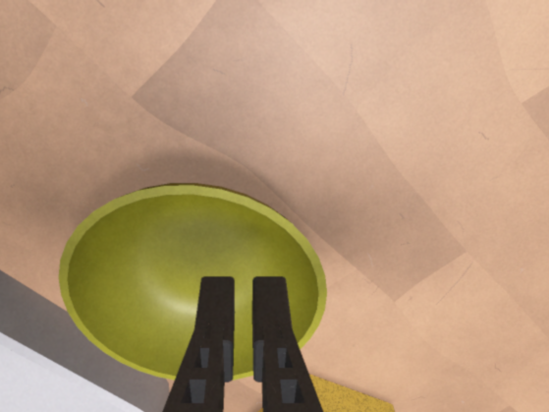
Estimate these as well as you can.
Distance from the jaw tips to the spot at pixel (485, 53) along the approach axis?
Counting only the direction the gripper points, the spot at pixel (485, 53) is ahead of the jaw tips by 4.0 centimeters.

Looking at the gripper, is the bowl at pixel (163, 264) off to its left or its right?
With the gripper as reference, the bowl sits to the left.

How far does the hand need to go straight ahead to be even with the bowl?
For the fingertips to be even with the bowl, the arm must advance 3.9 centimeters.

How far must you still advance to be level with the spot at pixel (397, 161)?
Depth-wise, along the approach, the spot at pixel (397, 161) lies in front of the fingers by 4.1 centimeters.

